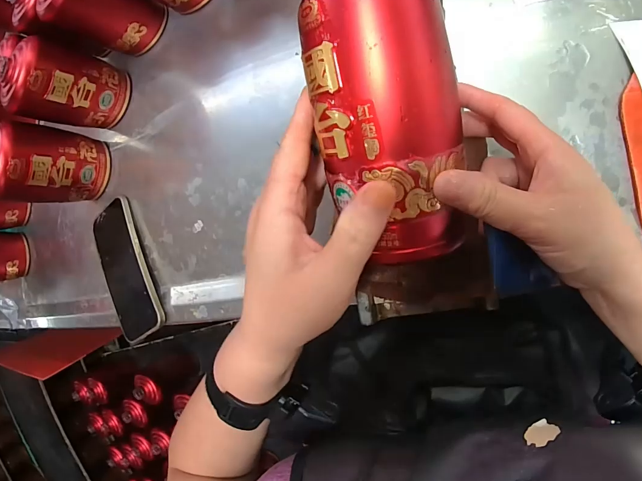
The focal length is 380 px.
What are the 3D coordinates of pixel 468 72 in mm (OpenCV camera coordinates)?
(118, -142, 272)

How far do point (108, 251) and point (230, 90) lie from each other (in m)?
0.23

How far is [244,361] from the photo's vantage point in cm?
22.1

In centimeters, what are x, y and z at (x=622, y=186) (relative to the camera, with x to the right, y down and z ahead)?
(24.3, -4.5, 23.1)

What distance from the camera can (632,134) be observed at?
0.22m

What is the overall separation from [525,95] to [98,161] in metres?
0.45

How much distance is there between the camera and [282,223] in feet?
0.63

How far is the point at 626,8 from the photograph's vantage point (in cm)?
20.9

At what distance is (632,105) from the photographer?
21.3 cm

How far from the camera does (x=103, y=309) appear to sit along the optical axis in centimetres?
41.5

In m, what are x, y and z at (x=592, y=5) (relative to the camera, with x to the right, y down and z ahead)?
(0.234, -0.220, 0.223)

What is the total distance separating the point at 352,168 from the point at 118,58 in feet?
1.41

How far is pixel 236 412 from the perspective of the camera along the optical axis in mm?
244

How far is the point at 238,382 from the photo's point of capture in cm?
23.0

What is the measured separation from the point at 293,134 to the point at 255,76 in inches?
6.54

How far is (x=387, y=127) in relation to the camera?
7.60 inches

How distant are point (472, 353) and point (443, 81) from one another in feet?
0.74

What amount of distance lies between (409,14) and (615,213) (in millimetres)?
153
